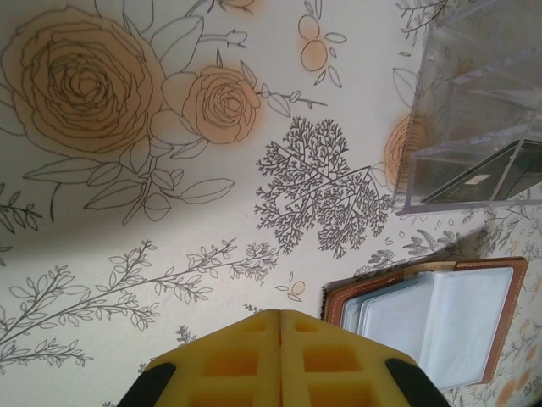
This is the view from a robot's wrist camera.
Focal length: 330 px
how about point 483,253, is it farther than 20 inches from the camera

no

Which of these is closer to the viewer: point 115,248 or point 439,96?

Point 115,248 is the nearer one.

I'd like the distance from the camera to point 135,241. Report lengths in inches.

Estimated at 4.4 inches.

